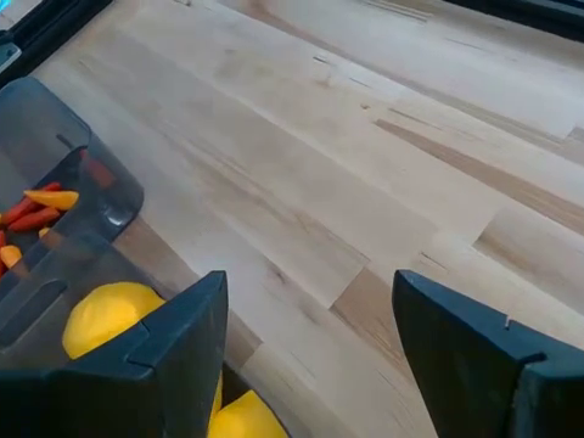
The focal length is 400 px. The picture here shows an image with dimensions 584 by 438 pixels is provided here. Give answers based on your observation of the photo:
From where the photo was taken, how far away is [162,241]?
0.315 meters

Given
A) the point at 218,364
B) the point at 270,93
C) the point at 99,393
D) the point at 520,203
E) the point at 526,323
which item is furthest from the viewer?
the point at 270,93

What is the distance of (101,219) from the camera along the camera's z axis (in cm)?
32.4

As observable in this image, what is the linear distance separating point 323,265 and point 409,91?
160 mm

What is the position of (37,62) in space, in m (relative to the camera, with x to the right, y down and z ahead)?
(-0.310, -0.190, 0.469)

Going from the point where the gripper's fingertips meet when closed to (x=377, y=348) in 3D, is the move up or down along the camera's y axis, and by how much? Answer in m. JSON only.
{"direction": "down", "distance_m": 0.060}

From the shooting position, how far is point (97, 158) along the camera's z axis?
28.6cm

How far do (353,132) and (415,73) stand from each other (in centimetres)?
7.3

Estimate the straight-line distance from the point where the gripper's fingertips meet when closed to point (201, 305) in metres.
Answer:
0.038

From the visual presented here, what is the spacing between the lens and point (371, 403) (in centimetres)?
23.0

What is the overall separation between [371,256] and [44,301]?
0.704 feet

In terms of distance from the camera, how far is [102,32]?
471 millimetres

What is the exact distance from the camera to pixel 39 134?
0.364 metres

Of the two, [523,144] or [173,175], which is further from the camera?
[173,175]

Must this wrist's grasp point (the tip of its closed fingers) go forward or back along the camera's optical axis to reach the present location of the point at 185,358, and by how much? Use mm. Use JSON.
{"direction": "back", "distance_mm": 39}

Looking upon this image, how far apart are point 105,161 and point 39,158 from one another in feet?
0.450

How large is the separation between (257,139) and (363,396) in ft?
0.701

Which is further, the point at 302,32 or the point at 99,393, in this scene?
the point at 302,32

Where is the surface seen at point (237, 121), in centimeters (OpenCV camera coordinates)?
(-4.8, -8.7, 35.2)

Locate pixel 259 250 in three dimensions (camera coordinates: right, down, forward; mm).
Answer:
(-24, 23, 291)

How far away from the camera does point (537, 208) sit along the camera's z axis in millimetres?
256

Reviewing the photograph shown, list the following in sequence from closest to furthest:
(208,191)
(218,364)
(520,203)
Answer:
(218,364) < (520,203) < (208,191)

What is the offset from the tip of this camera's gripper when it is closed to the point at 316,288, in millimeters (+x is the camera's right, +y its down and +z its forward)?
(9, 28, 158)

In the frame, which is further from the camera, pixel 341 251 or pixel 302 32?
pixel 302 32

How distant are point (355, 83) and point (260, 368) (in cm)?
23.9

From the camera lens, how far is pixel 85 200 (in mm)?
313

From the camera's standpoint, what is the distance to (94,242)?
0.809 ft
